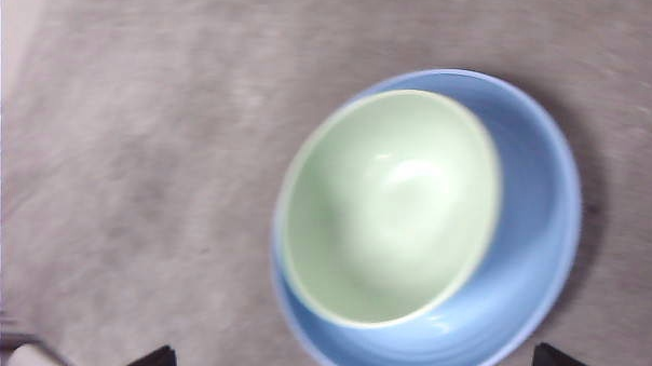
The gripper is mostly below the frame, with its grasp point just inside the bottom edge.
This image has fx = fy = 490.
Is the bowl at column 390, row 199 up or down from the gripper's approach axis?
down

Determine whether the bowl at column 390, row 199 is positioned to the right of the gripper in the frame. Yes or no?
yes

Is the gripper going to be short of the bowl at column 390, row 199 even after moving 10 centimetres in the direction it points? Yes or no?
yes

